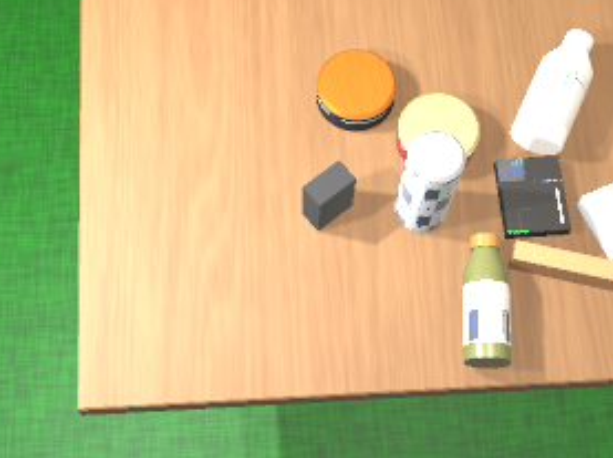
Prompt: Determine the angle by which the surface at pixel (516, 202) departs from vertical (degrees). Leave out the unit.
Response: 89

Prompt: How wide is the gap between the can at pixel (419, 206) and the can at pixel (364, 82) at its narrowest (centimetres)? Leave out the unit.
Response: 8

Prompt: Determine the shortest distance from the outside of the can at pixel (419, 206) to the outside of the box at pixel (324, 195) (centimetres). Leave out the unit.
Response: 4

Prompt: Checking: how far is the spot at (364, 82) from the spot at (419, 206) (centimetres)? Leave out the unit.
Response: 17

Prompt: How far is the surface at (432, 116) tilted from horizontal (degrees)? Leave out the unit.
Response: 0

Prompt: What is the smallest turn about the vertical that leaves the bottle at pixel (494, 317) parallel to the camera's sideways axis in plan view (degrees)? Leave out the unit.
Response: 88

